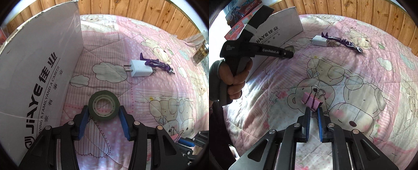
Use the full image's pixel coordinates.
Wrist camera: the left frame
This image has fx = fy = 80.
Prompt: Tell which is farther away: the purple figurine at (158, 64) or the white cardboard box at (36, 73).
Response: That's the purple figurine.

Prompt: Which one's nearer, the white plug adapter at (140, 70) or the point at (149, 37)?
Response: The nearer one is the white plug adapter at (140, 70).

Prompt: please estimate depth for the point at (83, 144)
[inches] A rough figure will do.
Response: The depth is 4 inches.

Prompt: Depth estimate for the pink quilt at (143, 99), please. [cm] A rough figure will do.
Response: I'd say 13 centimetres.

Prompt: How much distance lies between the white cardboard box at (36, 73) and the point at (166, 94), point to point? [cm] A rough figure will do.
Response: Roughly 21 centimetres in a straight line.

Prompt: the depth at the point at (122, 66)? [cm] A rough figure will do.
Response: It's roughly 16 centimetres from the lens.

